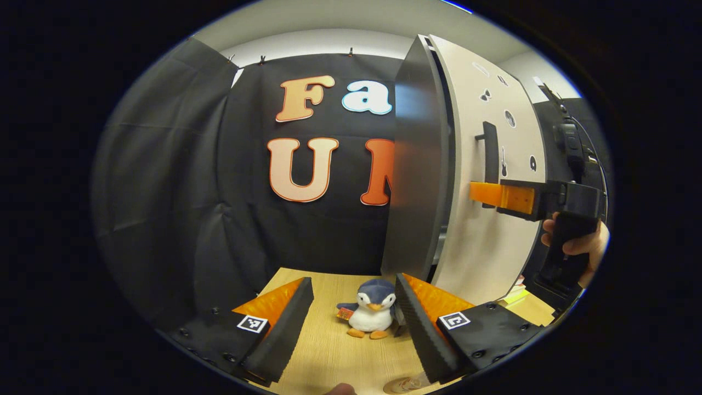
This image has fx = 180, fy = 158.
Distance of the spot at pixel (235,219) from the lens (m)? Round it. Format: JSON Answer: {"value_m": 0.72}
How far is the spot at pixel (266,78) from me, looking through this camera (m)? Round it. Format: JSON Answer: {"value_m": 0.66}
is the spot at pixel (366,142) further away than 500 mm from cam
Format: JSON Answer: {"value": true}
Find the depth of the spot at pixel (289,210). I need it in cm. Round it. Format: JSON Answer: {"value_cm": 75}
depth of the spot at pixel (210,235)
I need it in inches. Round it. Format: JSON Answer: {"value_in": 24}
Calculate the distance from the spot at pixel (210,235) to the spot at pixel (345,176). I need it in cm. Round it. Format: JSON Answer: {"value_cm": 70}
